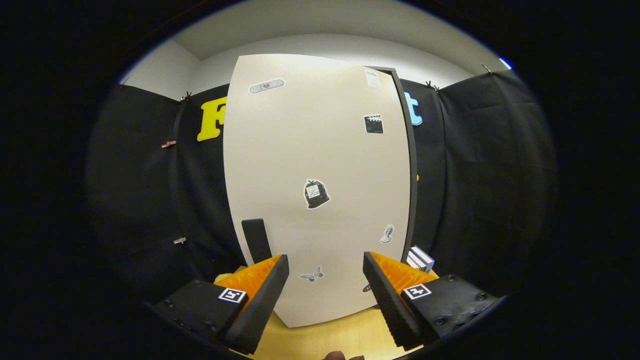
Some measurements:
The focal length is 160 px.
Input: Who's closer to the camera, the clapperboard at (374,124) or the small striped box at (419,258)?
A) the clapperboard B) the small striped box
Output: A) the clapperboard
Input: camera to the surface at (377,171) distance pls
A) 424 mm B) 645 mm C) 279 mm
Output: C) 279 mm
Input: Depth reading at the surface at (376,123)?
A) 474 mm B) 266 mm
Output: B) 266 mm
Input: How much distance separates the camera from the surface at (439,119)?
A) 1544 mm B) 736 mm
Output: B) 736 mm
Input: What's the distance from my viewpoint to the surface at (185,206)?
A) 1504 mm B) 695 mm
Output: B) 695 mm
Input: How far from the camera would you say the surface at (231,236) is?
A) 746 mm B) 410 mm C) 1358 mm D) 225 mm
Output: A) 746 mm
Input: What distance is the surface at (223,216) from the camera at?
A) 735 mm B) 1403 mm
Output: A) 735 mm
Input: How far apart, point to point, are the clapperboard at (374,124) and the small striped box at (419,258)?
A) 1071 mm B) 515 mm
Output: B) 515 mm
